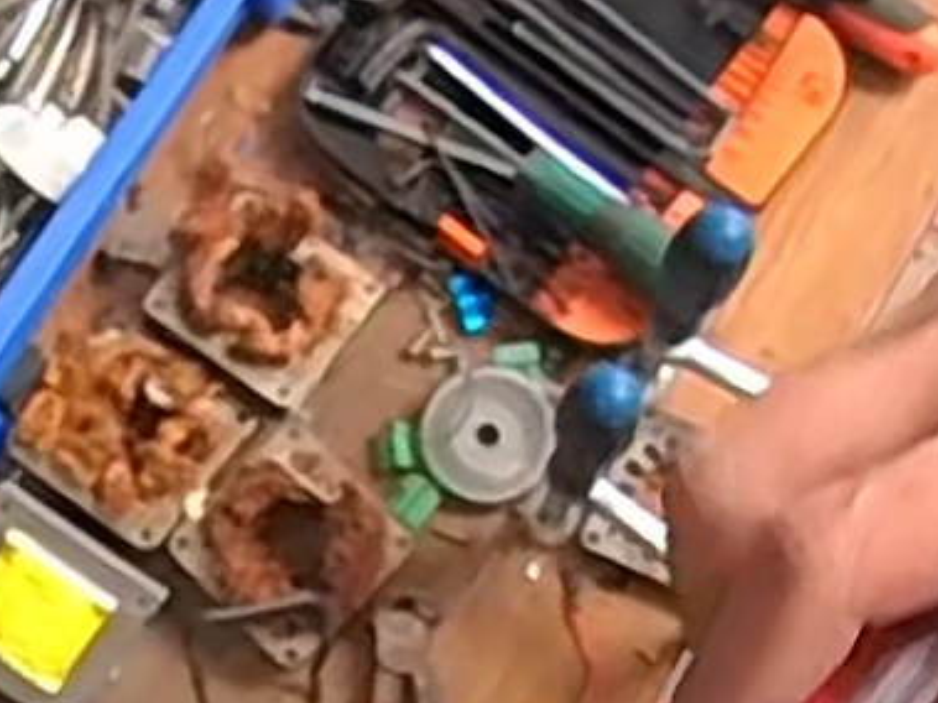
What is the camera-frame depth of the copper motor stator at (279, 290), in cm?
86.2
